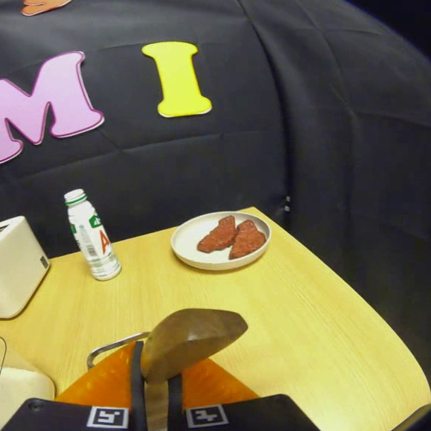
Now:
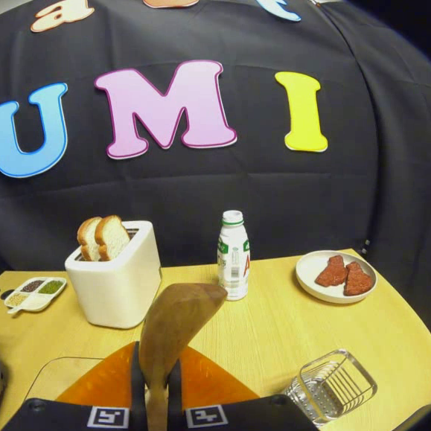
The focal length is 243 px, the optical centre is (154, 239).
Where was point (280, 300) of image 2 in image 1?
[156, 274]
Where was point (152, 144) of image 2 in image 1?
[25, 142]
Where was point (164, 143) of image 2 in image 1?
[36, 139]
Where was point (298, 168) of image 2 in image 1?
[178, 135]
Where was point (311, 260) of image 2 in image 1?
[194, 225]
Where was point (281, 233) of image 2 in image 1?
[173, 203]
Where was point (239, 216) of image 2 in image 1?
[80, 194]
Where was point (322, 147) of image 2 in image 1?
[205, 109]
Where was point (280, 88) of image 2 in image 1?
[148, 60]
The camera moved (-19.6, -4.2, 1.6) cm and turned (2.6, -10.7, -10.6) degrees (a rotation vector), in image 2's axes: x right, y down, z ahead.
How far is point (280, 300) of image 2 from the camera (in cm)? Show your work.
Match in image 1: (156, 274)
Lens distortion: too large to triangulate
Depth by eye ≈ 45.2 cm
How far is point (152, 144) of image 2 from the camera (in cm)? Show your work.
Match in image 1: (25, 142)
Lens distortion: too large to triangulate
Depth by eye ≈ 63.2 cm
